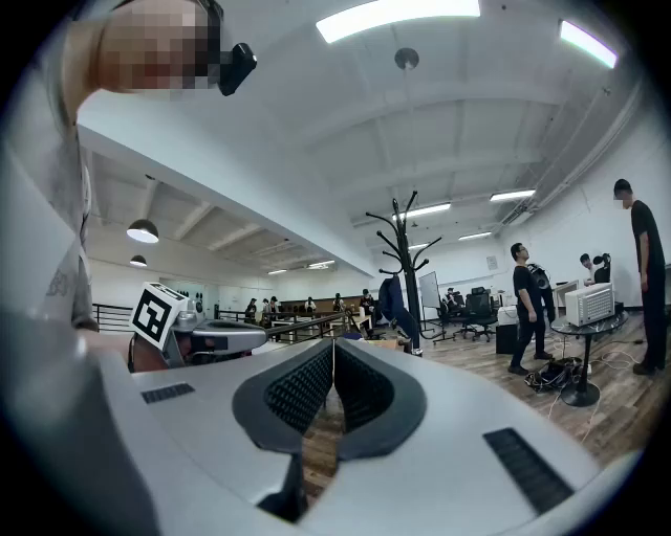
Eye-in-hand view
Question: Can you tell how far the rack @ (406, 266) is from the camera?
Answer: 0.70 metres

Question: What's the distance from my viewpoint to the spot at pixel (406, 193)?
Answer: 3.47 metres

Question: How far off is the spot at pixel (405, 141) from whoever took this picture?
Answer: 2.26 metres

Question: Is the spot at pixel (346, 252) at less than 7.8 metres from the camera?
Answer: yes

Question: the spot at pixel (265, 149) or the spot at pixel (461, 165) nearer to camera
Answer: the spot at pixel (265, 149)

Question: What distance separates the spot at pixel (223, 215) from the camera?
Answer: 3.74 metres

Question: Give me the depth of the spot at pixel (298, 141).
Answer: 2.20 metres

